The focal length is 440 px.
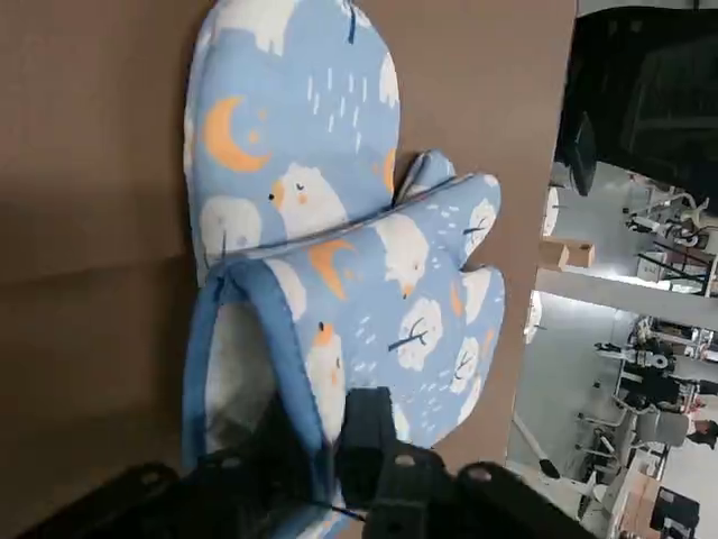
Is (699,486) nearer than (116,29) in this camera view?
No

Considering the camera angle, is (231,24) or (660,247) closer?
(231,24)

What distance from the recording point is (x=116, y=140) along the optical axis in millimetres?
135

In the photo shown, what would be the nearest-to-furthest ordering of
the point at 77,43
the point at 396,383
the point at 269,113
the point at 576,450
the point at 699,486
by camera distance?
the point at 77,43 → the point at 269,113 → the point at 396,383 → the point at 576,450 → the point at 699,486

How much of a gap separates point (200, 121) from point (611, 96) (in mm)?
1260

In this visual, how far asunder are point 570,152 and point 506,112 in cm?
60.9

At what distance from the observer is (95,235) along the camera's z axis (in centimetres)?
13.6

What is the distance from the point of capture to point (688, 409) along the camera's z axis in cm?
523.8

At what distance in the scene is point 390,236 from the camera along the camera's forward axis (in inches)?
7.01

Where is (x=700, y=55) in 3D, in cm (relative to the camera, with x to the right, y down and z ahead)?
(78.3, -50.6, 99.9)

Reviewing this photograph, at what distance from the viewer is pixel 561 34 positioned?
376mm

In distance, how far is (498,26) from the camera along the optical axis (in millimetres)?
295

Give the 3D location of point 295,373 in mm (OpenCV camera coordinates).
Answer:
(-18, 27, 116)

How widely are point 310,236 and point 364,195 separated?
3.8 centimetres

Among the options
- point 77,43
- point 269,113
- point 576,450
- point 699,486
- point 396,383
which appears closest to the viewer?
point 77,43

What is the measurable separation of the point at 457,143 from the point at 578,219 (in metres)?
3.387

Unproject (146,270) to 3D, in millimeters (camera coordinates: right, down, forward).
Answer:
(-75, -1, 150)

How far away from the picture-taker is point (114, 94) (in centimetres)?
13.2

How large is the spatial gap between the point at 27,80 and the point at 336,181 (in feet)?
0.342

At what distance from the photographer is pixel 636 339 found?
5.737 meters

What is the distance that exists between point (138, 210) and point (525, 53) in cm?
31.3

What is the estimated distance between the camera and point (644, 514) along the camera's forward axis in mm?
1935

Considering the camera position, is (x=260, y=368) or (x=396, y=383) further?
(x=396, y=383)
